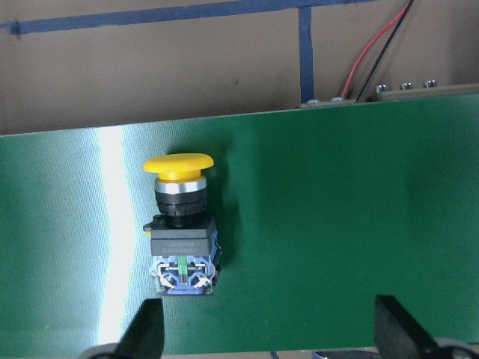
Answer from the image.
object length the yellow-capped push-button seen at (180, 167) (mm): 35
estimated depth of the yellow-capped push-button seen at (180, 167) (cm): 18.8
